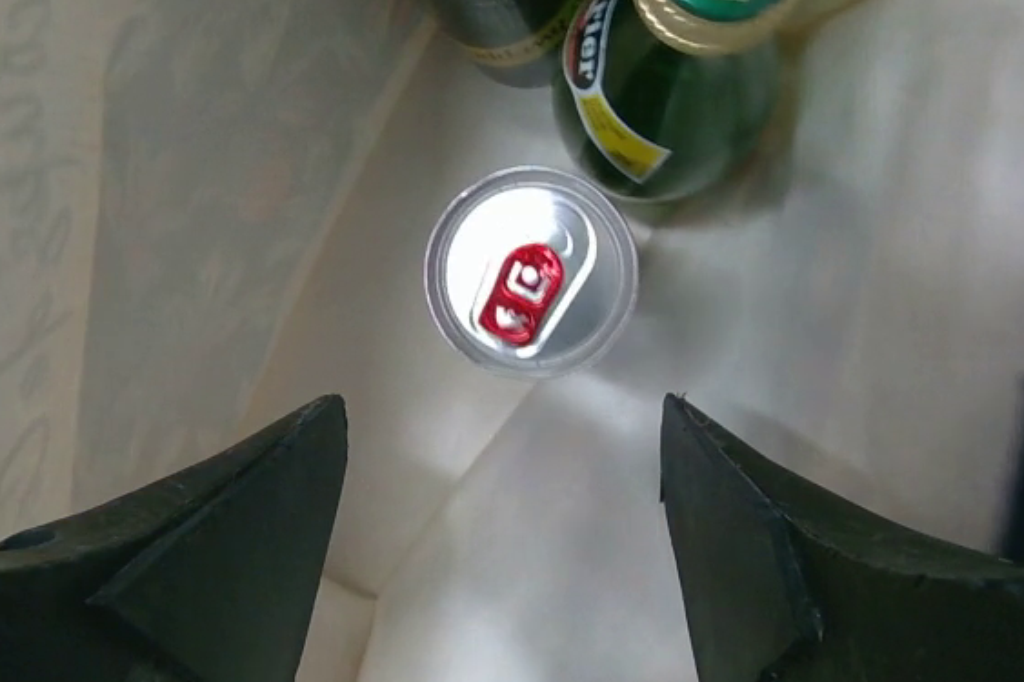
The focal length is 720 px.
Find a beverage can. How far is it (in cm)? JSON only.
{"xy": [532, 271], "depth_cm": 17.2}
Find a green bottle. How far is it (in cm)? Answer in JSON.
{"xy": [693, 22], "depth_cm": 11.5}
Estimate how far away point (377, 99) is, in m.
0.283
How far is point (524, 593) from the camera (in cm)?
26.6
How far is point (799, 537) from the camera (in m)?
0.077
